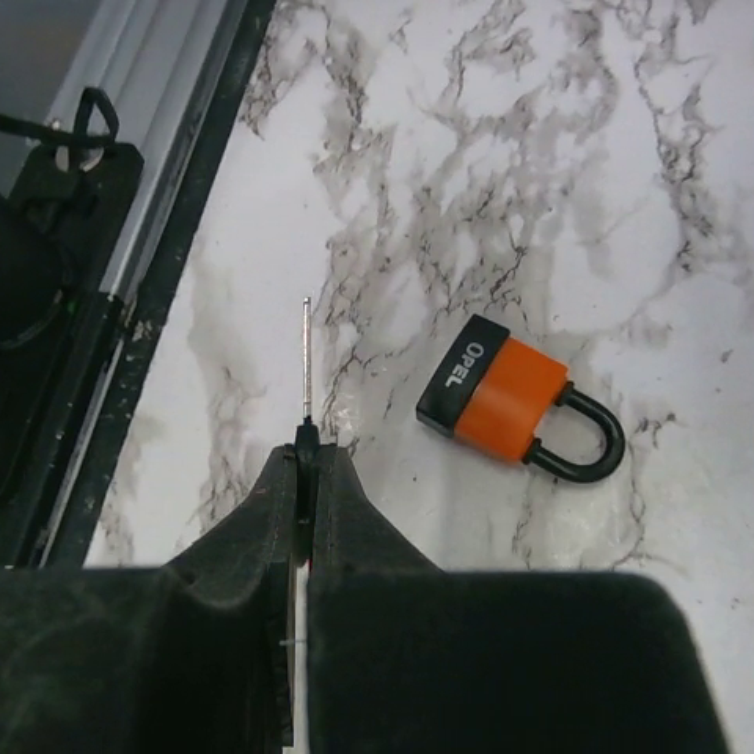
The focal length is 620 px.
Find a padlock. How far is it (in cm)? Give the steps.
Location: (492, 388)
Opposite edges: (442, 363), (620, 464)
Size in the image = √((620 - 442)² + (464 - 363)²) = 205 px
True size ≈ 7.3 cm
Depth = focal length · true size / size in the image = 620 · 7.3 / 205 = 22.1 cm
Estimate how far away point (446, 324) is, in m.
0.263
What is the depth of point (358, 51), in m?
0.338
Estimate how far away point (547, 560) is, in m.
0.219
